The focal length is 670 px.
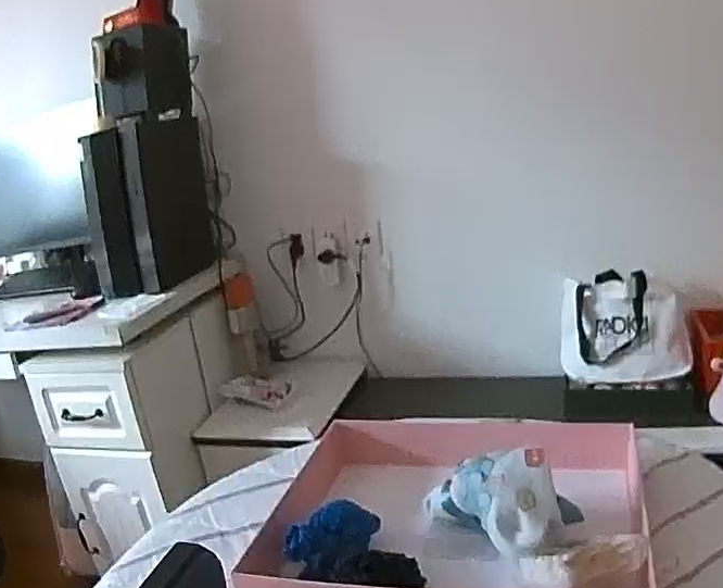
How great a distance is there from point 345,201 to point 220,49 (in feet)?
1.720

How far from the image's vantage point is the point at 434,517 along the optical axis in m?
0.540

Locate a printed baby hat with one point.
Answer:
(510, 503)

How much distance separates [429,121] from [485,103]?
0.138 m

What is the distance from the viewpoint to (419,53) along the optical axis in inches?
59.42

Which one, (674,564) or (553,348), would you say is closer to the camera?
(674,564)

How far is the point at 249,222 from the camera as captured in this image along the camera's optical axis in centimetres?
172.2

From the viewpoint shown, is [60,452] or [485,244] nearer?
[60,452]

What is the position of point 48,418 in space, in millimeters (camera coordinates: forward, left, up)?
(1363, 710, -254)

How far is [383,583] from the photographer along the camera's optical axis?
0.440 meters

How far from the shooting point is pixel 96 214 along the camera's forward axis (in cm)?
143.9

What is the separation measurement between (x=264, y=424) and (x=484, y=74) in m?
0.934

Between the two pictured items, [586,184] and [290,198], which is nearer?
[586,184]

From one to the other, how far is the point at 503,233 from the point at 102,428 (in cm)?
100.8

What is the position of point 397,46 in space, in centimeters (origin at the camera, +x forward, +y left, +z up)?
(151.8, -6.7, 58.6)

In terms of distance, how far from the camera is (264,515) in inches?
23.32

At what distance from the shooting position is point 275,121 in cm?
163.9

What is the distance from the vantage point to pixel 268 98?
5.344 ft
